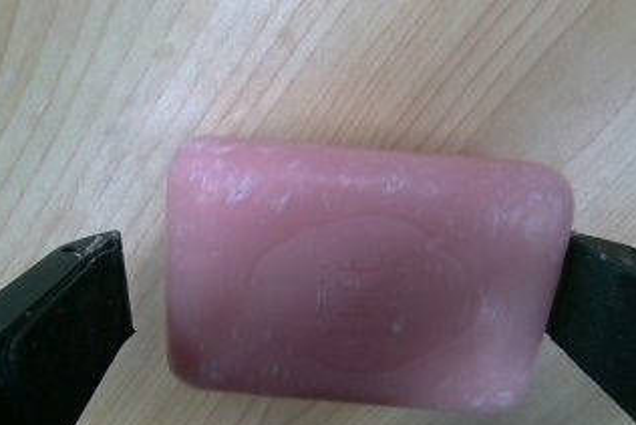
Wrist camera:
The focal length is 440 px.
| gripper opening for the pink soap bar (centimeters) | 4 |
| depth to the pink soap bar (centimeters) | 7 |
